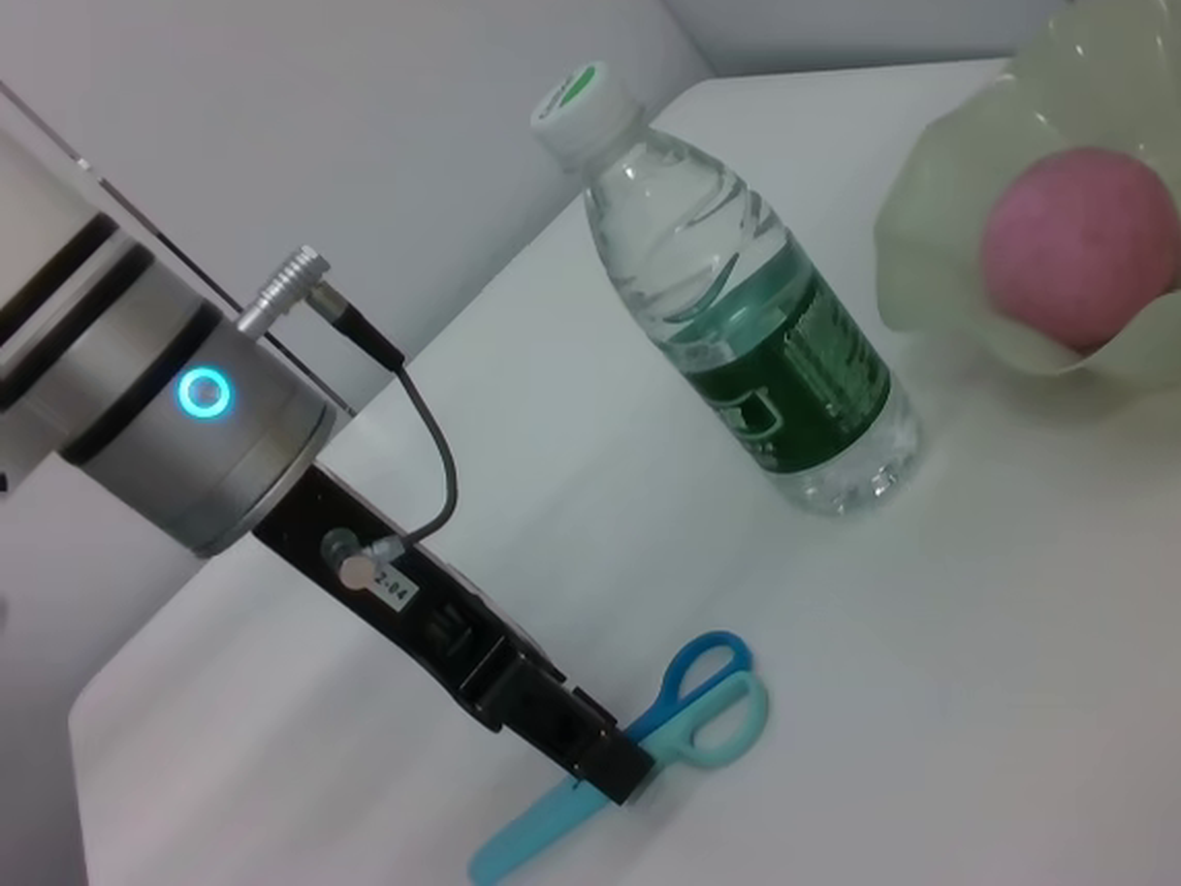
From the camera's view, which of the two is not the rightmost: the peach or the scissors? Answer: the scissors
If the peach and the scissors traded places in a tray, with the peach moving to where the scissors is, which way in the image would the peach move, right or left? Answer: left
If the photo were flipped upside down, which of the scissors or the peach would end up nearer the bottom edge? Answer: the peach
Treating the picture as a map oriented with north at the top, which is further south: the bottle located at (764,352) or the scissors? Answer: the scissors
